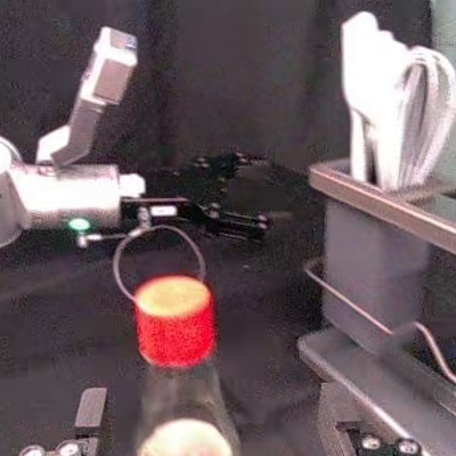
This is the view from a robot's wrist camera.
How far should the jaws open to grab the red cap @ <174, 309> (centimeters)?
2.8 centimeters
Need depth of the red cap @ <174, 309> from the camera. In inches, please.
7.5 inches
